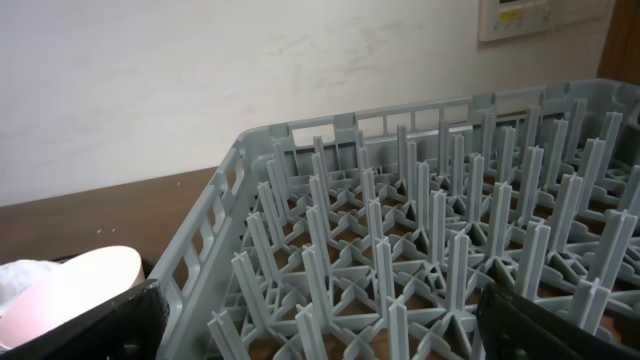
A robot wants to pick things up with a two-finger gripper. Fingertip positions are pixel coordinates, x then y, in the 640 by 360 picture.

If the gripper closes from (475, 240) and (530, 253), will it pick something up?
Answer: No

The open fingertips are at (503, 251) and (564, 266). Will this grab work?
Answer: Yes

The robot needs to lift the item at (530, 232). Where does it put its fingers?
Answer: [[504, 251], [564, 262]]

